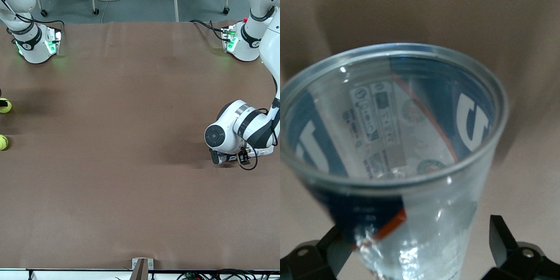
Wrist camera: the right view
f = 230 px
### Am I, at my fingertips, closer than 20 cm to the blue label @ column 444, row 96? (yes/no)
Yes

